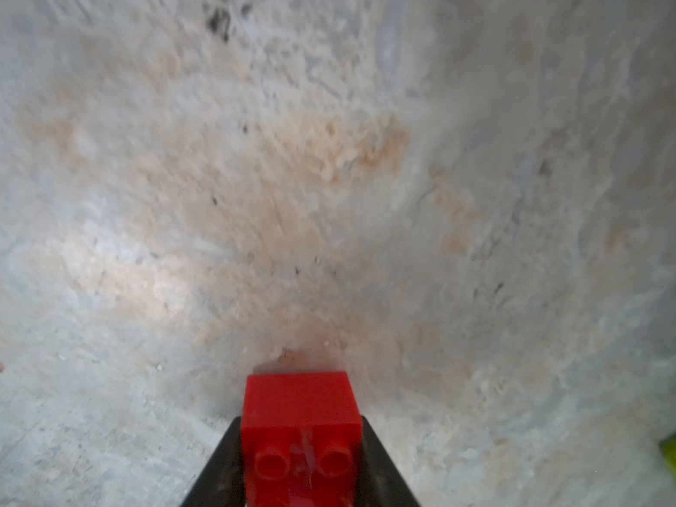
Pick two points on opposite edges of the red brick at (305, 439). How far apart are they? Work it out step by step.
Physical size ≈ 3.2 cm
Edge pixels: (241, 439), (361, 439)
Size in pixels = 361 - 241 = 120 px
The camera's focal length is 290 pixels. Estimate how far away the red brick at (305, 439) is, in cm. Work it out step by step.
Distance from the camera = focal length × physical size / size in pixels = 290 × 3.2 / 120 = 7.7 cm
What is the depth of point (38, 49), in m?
0.07
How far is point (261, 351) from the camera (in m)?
0.10
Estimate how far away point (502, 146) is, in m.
0.08
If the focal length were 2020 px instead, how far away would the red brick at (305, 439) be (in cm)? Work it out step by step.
Distance from the camera = focal length × physical size / size in pixels = 2020 × 3.2 / 120 = 53.9 cm
